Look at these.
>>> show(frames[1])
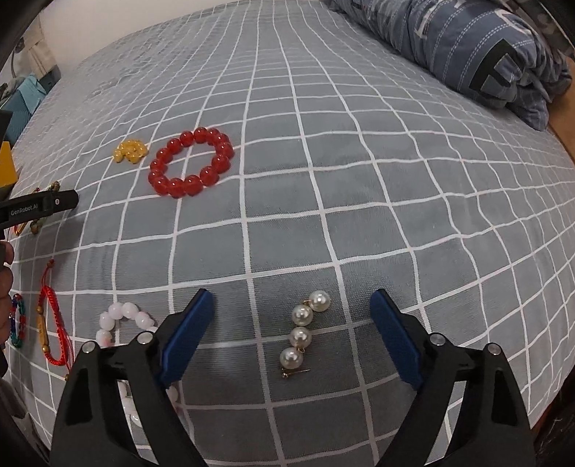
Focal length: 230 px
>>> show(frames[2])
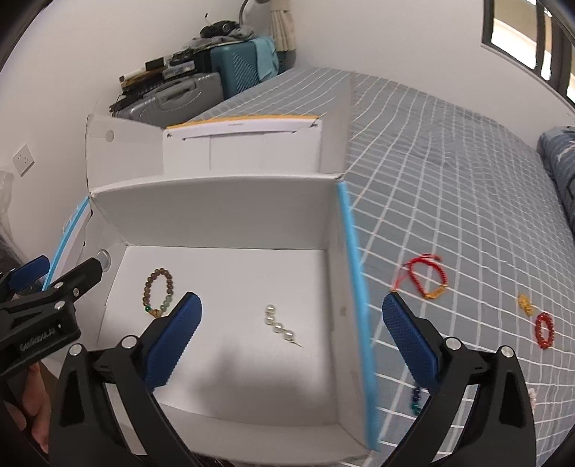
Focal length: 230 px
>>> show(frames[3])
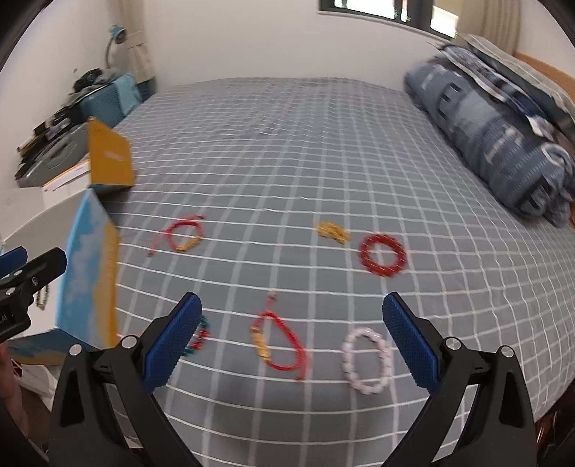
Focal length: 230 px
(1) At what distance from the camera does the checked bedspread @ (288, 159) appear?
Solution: 504 mm
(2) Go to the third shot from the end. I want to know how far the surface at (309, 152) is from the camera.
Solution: 165 mm
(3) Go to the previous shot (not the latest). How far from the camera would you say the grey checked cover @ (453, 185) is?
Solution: 422 mm
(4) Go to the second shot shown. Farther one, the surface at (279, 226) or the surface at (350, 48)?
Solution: The surface at (350, 48)
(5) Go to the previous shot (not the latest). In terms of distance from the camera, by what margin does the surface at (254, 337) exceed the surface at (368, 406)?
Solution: 134 mm
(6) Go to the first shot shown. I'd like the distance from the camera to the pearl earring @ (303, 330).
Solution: 108 mm
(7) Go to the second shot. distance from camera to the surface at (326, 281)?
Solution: 273 mm
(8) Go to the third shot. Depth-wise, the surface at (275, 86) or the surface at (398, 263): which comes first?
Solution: The surface at (398, 263)
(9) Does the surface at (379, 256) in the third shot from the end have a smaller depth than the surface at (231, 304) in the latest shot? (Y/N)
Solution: Y
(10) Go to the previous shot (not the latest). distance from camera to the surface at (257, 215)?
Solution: 257 mm
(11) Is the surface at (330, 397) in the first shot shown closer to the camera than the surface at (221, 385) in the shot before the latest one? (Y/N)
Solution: Y
